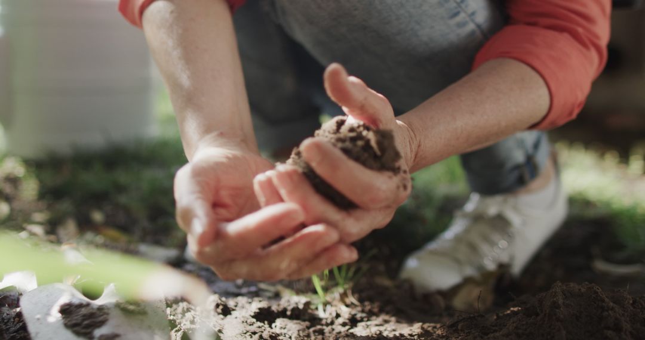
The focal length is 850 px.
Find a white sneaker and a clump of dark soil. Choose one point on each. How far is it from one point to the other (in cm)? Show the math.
White sneaker: pixel (488, 238), depth ≈ 109.6 cm
Clump of dark soil: pixel (355, 149), depth ≈ 70.8 cm
Gap in the image plane ≈ 21.4 cm
Depth gap = 109.6 - 70.8 = 38.8 cm
Distance = √(gap in the image plane² + depth gap²) = √(21.4² + 38.8²) = 44.3 cm
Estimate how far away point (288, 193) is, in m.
0.704
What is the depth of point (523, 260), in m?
1.122
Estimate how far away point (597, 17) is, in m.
0.907
